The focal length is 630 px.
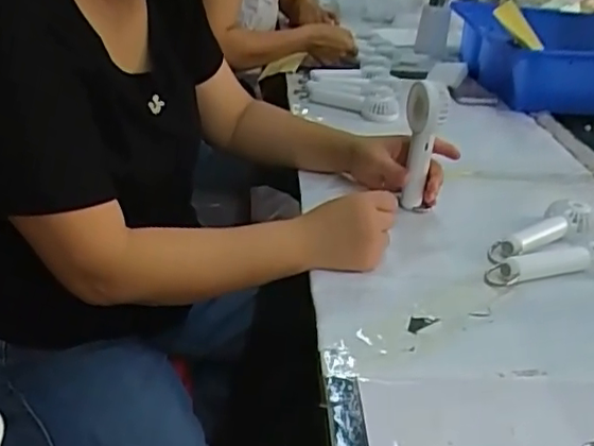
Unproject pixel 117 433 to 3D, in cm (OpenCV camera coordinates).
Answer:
(-17.7, 20.7, 61.4)

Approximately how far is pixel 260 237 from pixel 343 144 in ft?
0.776

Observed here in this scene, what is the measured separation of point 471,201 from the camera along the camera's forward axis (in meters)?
0.778

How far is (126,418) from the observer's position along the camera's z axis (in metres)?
0.629

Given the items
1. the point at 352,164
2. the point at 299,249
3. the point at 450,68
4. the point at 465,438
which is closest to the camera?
the point at 465,438

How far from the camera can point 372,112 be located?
101.2cm

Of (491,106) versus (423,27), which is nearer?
(491,106)

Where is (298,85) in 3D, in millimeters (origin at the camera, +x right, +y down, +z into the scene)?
(2, -243, 1120)

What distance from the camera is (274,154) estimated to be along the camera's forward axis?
85.8cm

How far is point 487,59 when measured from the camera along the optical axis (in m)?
1.214

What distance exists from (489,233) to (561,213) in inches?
3.41

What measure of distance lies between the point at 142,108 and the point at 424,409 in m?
0.398

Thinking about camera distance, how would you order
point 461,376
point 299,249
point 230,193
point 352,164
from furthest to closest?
point 230,193 → point 352,164 → point 299,249 → point 461,376

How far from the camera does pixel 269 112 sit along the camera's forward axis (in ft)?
2.750

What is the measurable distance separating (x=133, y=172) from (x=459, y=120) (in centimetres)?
54.2

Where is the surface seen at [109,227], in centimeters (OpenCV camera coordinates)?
(-16.0, 0.4, 53.2)

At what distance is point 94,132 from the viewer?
618mm

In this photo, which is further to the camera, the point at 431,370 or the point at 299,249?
the point at 299,249

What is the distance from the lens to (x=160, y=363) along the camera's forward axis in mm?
729

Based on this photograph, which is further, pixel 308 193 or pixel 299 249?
pixel 308 193

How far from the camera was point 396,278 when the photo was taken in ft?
2.019

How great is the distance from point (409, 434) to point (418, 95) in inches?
15.01

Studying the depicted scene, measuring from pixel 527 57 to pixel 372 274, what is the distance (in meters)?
0.592
